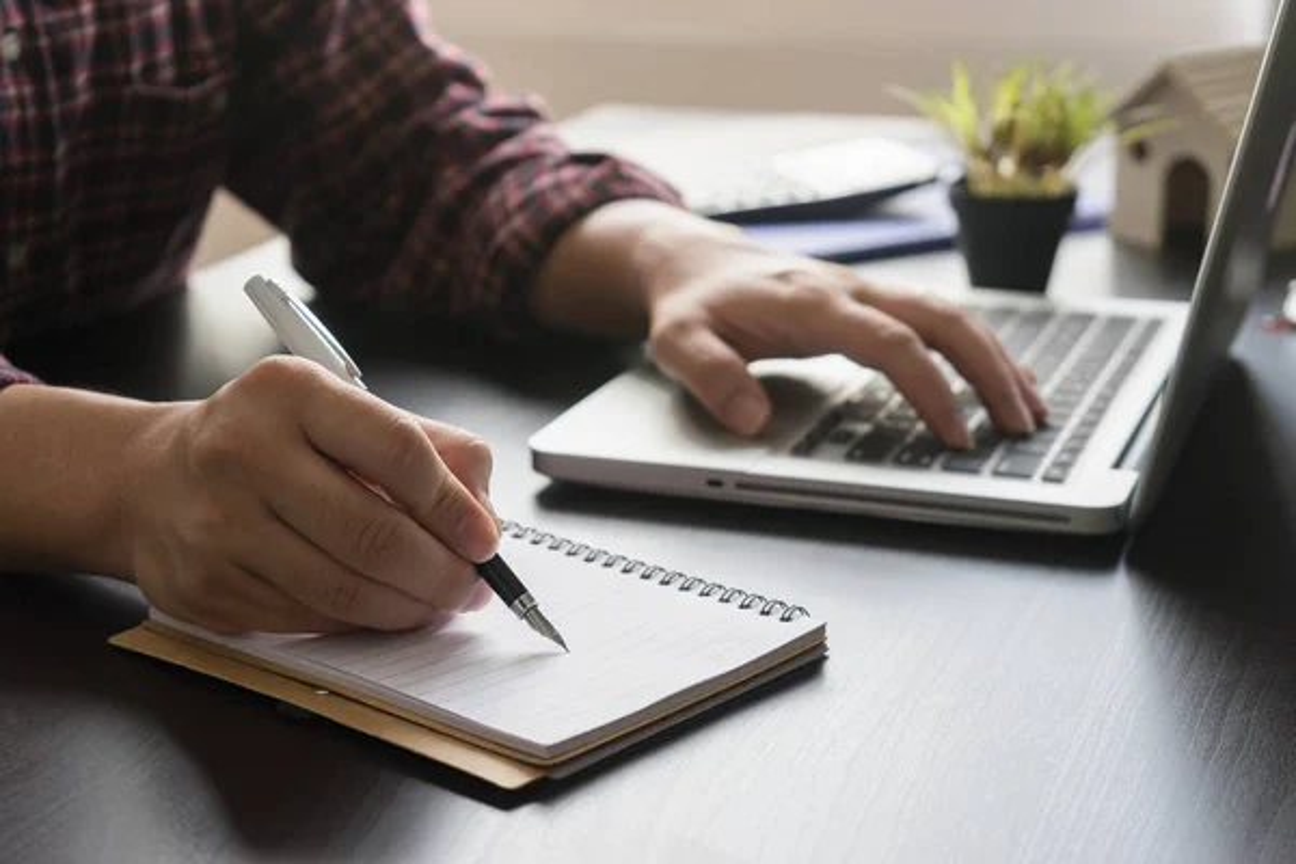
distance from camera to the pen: 0.92 m
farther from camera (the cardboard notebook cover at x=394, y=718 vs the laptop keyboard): The laptop keyboard
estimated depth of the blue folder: 1.38 m
